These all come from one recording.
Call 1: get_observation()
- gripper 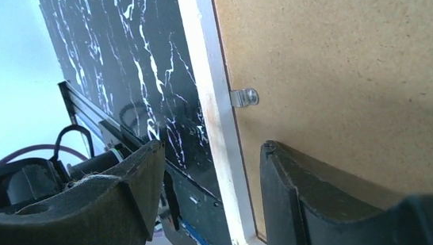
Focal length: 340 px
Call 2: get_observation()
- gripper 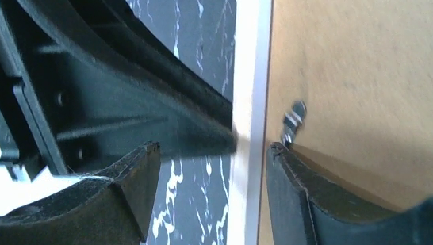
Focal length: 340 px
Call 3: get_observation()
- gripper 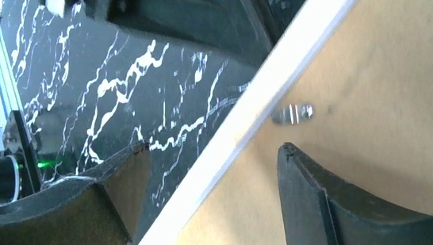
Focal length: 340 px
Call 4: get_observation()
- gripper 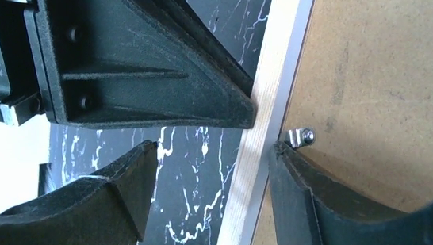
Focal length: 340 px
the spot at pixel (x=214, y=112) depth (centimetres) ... 14.7
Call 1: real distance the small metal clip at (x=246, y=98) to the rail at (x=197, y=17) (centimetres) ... 4.1
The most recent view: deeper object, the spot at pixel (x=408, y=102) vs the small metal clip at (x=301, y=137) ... small metal clip at (x=301, y=137)
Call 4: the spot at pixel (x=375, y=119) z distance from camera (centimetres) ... 11.6
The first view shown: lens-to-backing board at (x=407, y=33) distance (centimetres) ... 8.4
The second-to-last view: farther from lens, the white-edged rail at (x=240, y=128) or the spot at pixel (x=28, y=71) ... spot at pixel (x=28, y=71)
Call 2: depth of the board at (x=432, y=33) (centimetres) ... 9.3
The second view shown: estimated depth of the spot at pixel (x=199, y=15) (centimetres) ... 22.1
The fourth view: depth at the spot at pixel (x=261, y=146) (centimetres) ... 15.0
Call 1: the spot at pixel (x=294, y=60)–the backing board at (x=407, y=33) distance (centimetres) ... 4.2
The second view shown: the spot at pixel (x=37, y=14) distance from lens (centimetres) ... 12.5
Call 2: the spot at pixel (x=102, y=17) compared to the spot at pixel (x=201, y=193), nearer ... spot at pixel (x=102, y=17)
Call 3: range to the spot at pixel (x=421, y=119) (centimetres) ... 12.4
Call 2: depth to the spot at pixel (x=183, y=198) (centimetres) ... 26.9
